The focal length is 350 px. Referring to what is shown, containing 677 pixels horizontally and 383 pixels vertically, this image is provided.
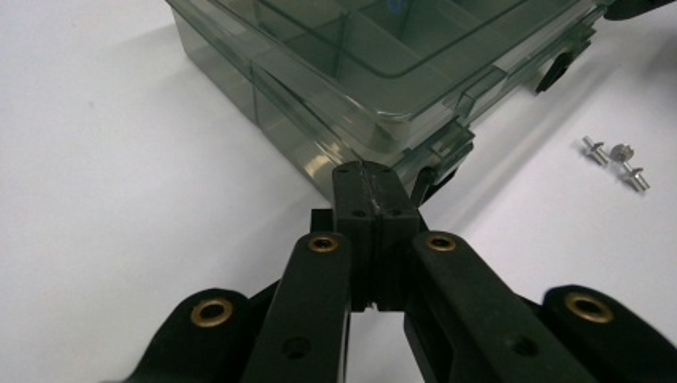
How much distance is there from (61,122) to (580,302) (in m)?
0.19

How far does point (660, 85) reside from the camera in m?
0.23

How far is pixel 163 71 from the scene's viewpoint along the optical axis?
170mm

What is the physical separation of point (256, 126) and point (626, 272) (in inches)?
6.96

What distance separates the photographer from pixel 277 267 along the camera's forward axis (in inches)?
5.08

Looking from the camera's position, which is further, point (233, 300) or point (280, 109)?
point (280, 109)

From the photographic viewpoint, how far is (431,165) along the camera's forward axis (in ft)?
0.37

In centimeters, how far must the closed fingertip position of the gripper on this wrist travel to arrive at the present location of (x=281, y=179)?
5.1

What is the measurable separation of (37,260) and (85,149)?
48 millimetres

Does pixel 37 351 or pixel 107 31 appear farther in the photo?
pixel 107 31

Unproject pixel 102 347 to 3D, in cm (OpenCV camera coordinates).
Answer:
(-7.4, 4.9, 10.8)

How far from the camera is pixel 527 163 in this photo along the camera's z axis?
0.17m

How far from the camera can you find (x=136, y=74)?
0.17m

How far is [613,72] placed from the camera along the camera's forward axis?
8.88 inches

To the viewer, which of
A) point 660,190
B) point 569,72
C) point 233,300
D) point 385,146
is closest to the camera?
point 233,300

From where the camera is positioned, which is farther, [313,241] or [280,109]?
[280,109]

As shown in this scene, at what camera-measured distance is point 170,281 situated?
4.77 inches

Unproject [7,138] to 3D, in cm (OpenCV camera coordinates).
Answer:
(-13.4, -2.2, 13.9)

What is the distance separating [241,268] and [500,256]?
105mm

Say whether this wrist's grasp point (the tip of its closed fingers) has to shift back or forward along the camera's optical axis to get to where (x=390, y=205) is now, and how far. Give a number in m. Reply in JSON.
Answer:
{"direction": "back", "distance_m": 0.028}

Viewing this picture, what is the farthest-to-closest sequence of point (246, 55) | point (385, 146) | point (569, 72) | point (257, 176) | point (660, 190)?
point (569, 72), point (660, 190), point (257, 176), point (246, 55), point (385, 146)

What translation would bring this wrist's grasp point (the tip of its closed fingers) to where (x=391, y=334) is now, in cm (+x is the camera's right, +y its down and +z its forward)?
(0.9, 4.9, 1.2)

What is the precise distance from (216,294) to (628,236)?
0.18 meters

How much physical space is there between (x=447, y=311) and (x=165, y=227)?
0.11 meters

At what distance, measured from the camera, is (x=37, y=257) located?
11.9 cm

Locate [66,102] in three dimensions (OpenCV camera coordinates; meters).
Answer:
(-0.120, -0.039, 0.152)

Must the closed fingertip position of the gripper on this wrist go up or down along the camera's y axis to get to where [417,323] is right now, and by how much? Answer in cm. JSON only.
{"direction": "down", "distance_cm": 2.7}
